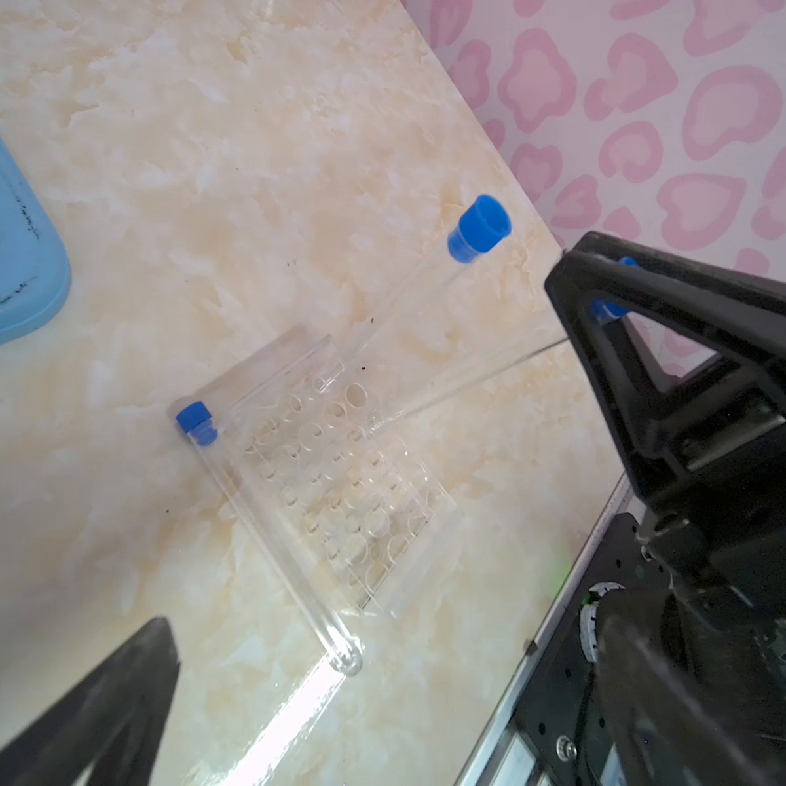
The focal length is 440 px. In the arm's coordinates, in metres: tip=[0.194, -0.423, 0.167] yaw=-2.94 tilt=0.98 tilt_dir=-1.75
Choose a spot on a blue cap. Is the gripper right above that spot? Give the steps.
Blue cap: at (196, 421)
Going straight down, the gripper lands at: (224, 620)
Gap right in the picture ≈ -0.028 m
Gap up in the picture ≈ 0.091 m
Picture right, in the arm's axes = (cos(yaw), sin(yaw)) = (cos(-2.94), sin(-2.94)) = (-0.980, -0.200)
Picture up, in the arm's axes = (-sin(yaw), cos(yaw)) = (0.200, -0.980)
Move = gap right * picture right + gap up * picture up = -0.028 * (-0.980, -0.200) + 0.091 * (0.200, -0.980) = (0.046, -0.084) m
Target = tip + move = (0.194, -0.423) + (0.046, -0.084) = (0.240, -0.507) m
Distance to move = sqrt(0.046^2 + (-0.084)^2) = 0.096 m
Lined up (within 0.02 m)? 0.096 >= 0.02, so no
